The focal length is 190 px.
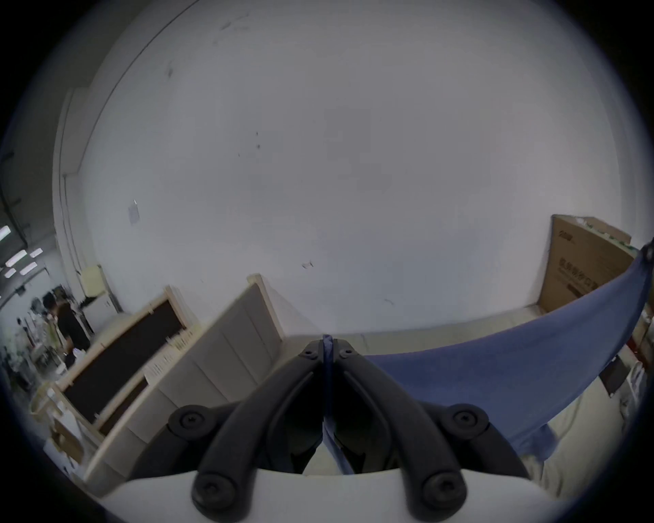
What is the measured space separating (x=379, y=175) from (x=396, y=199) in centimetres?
10.8

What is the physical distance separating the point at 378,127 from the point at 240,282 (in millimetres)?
958

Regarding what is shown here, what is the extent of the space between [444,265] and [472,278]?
0.552 ft

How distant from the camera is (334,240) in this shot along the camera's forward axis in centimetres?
77.6

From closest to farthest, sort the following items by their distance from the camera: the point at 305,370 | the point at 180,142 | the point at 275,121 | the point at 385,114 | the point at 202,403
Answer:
the point at 305,370 → the point at 202,403 → the point at 385,114 → the point at 275,121 → the point at 180,142

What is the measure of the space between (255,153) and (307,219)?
0.367 metres

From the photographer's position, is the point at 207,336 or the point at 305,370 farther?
the point at 207,336

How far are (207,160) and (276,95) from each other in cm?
45.0

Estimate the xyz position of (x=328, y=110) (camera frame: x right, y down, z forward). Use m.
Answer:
(0.006, -0.568, 0.582)

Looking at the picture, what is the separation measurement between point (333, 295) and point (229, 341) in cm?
48.7

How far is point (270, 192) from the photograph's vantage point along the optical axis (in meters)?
0.750

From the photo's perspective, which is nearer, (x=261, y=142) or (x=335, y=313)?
(x=261, y=142)

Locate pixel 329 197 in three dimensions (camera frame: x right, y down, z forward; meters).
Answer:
(0.010, -0.247, 0.714)

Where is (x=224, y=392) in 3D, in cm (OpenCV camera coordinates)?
(-36.9, 46.7, 53.2)

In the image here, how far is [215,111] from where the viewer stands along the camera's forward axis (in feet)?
2.088

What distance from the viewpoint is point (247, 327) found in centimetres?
74.5

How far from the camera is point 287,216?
0.776 m

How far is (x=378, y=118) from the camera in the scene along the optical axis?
1.843 feet

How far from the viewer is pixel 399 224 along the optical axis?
699mm

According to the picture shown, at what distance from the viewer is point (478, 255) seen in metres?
0.665

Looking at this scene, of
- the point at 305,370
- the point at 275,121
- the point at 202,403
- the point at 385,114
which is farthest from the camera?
the point at 275,121

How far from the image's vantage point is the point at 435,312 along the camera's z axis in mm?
796

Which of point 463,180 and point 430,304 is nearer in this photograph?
point 463,180
